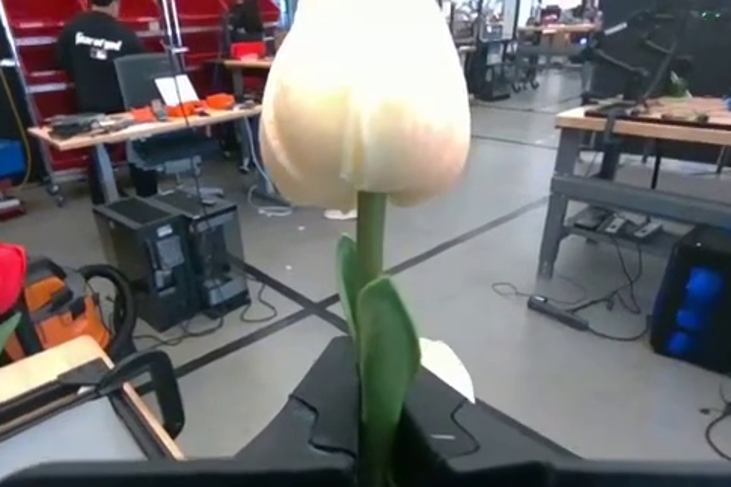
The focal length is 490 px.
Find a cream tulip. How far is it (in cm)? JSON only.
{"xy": [362, 106], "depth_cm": 7.8}
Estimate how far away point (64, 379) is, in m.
0.647
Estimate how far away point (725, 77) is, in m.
2.328
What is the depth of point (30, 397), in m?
0.622
